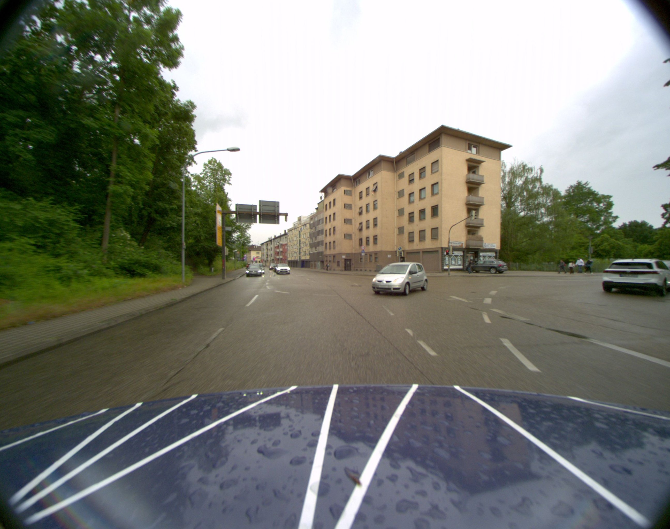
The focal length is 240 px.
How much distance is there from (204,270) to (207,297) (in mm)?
17718

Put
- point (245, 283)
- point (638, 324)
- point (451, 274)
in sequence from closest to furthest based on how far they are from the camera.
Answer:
point (638, 324) → point (245, 283) → point (451, 274)

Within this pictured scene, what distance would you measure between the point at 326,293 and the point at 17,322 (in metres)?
9.66

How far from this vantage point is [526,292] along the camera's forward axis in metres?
13.0

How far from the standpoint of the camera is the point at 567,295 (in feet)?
38.7

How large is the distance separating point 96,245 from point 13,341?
13.5 m

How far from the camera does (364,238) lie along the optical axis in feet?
137

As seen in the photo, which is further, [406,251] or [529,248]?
[529,248]

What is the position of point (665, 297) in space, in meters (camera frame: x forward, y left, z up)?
(11.35, -15.87, -1.46)

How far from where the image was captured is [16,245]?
9779 millimetres

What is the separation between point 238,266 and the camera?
5525 centimetres

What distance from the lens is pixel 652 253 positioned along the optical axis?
56.2 meters

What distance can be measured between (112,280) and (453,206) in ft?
107

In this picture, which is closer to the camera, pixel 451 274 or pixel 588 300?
pixel 588 300

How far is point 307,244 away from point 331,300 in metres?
63.1

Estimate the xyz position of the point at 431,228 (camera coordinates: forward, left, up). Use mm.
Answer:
(30716, -12428, 5006)

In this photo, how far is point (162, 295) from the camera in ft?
37.7

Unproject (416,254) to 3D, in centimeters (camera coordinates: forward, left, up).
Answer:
(3377, -1144, 181)

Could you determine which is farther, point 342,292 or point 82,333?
point 342,292

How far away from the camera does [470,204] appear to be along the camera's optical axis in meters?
30.2

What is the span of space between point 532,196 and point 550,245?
28.0 ft

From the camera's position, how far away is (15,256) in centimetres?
951

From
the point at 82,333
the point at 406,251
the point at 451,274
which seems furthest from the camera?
the point at 406,251
